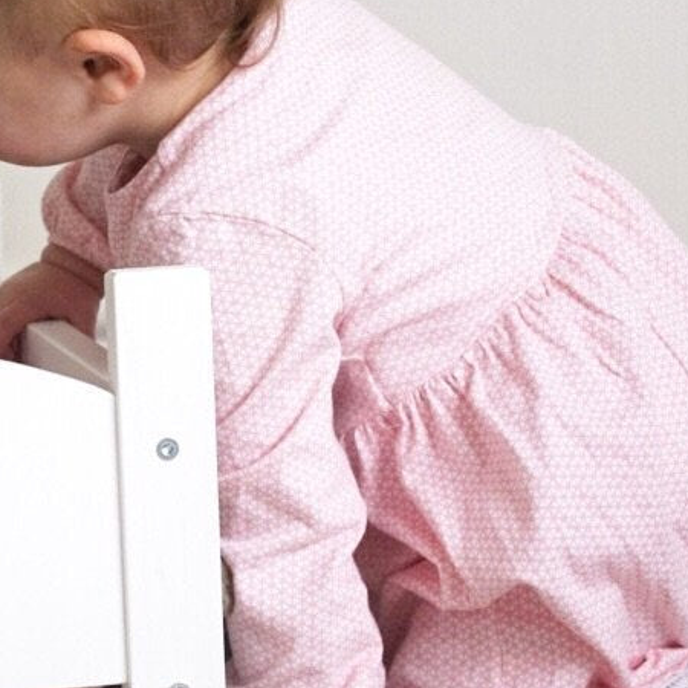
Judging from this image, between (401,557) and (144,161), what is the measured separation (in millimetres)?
247

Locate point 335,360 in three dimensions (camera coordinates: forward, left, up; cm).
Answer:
(99, 0, -1)

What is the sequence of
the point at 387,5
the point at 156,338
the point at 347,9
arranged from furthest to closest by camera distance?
the point at 387,5
the point at 347,9
the point at 156,338

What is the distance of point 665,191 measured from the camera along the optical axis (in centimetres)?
143

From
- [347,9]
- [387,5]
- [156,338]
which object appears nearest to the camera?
[156,338]

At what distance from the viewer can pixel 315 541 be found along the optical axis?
98 centimetres

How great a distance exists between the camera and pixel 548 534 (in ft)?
3.34

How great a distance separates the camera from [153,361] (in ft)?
2.98

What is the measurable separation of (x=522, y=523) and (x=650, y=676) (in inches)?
4.6

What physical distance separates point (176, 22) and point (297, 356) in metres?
0.17

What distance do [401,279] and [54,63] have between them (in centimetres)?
20

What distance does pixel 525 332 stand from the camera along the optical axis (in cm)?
104

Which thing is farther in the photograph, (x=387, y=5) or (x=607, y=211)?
(x=387, y=5)

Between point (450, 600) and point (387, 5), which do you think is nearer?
point (450, 600)

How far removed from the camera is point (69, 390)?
2.98 ft

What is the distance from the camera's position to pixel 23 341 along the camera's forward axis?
114 cm

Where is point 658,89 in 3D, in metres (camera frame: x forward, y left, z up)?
(1.42, -0.21, 0.17)

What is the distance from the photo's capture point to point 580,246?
1.08 meters

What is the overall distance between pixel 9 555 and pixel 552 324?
307mm

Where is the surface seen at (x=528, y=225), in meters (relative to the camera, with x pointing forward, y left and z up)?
(1.06, -0.09, 0.06)

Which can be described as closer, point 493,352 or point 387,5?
point 493,352

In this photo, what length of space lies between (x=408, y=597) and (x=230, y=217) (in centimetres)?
24

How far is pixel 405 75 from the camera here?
106 centimetres
